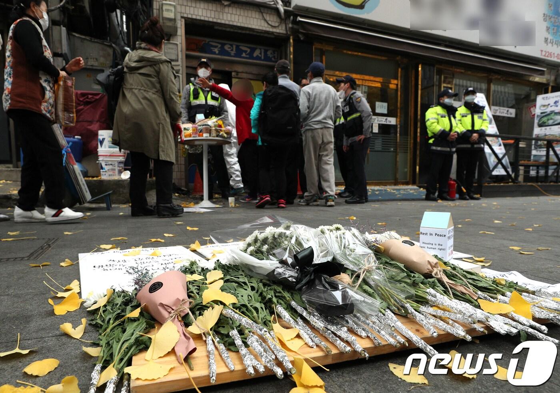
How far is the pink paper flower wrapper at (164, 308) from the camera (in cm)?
115.6
